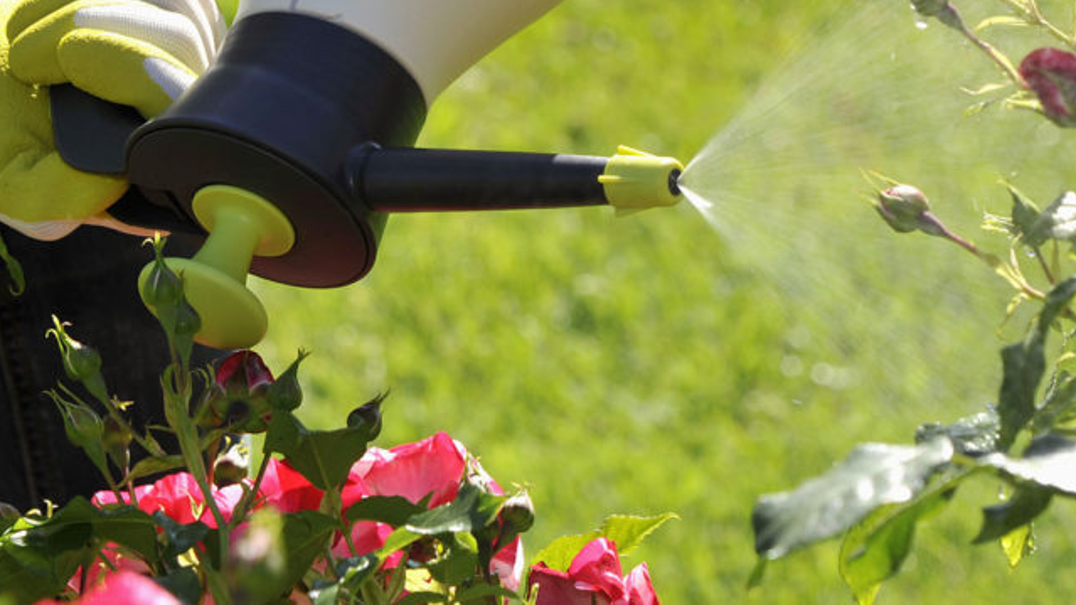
Q1. Width of the black sprayer base greater than 8 centimetres? Yes or no?
A1. yes

Q2. Measure the black sprayer base at [287, 135] to the gardening glove at [36, 46], straight line.
A2. roughly 14.6 centimetres

